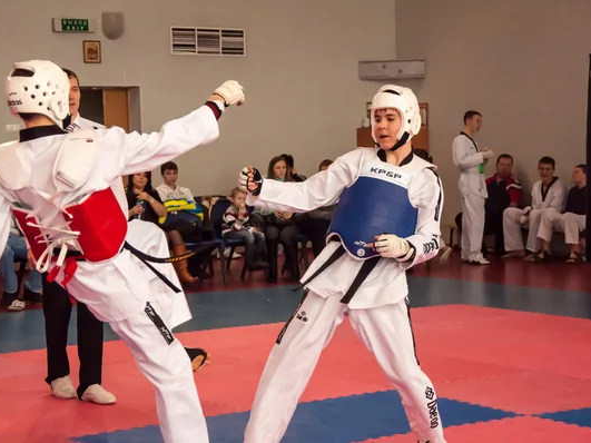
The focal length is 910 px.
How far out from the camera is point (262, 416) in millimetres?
3840

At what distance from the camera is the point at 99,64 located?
13.0 metres

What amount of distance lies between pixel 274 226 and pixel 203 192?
3265mm

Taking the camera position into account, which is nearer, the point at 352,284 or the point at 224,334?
the point at 352,284

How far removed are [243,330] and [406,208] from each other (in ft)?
12.5

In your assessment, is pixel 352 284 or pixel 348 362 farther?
pixel 348 362

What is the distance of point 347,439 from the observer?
4418mm

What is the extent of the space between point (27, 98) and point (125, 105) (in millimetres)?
10010

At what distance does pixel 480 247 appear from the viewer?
12106 mm

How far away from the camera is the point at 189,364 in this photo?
12.5ft

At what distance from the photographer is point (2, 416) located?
16.5ft

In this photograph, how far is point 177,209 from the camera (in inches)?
420

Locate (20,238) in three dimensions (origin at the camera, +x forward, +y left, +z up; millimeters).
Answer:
(9585, 2900, -182)

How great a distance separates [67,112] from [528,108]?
407 inches

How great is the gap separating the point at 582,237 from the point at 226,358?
678 centimetres

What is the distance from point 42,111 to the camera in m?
3.68

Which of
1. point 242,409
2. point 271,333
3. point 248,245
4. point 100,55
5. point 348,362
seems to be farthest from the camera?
point 100,55

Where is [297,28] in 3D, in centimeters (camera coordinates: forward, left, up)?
(1448, -4, 306)

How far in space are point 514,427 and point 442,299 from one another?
14.6 ft

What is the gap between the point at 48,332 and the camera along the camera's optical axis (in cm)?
539

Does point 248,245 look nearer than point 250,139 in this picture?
Yes

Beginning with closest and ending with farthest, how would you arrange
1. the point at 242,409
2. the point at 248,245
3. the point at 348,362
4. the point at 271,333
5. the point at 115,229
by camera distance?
1. the point at 115,229
2. the point at 242,409
3. the point at 348,362
4. the point at 271,333
5. the point at 248,245

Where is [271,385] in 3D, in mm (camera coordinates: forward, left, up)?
(3854, 104, -694)
